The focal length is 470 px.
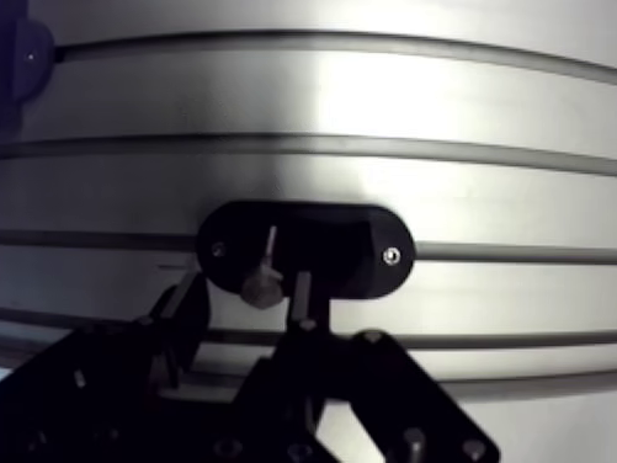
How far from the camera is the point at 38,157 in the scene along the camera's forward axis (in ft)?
0.74

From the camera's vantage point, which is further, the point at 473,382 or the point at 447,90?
the point at 473,382

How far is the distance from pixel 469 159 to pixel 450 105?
0.097 ft

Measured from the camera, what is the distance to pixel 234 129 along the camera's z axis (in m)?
0.22

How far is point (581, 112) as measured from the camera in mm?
207

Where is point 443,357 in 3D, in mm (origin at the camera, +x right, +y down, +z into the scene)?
(73, 68, 241)

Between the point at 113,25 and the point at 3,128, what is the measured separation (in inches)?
3.08

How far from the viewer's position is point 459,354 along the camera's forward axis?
240 mm

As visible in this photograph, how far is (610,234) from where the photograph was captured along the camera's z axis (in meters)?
0.22

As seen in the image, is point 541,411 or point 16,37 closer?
point 16,37

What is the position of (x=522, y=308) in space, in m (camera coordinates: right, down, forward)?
(0.115, 0.041, 0.232)

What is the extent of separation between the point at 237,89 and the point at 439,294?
142 millimetres

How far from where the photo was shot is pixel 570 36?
0.20 meters

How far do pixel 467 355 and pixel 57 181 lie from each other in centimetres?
24.2

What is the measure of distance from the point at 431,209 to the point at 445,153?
0.03 metres

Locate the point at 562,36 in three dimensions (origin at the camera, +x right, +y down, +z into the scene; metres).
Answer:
(0.127, -0.100, 0.199)

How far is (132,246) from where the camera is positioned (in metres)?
0.24

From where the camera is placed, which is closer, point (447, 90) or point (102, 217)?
point (447, 90)

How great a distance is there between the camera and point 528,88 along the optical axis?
20.6 cm

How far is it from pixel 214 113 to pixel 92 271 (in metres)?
0.11

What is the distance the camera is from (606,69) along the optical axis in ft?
0.67
